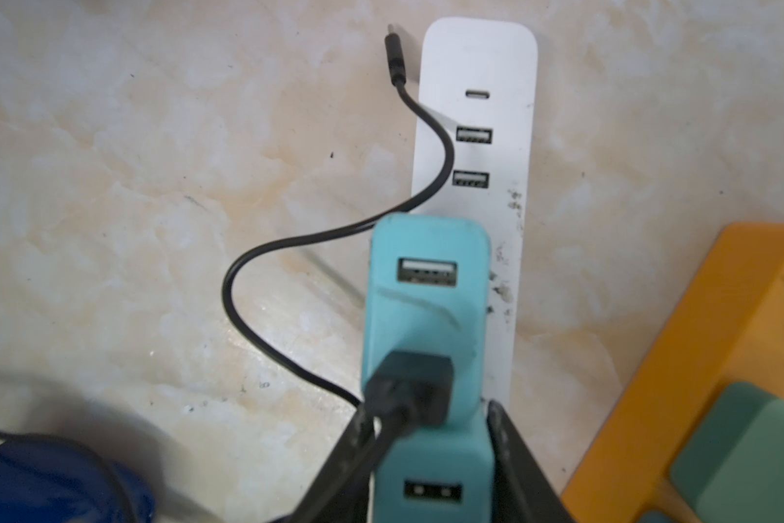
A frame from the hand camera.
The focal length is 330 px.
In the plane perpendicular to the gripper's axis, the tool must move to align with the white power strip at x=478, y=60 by 1.9cm to the right and 8.9cm up.
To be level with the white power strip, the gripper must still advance 9.1cm.
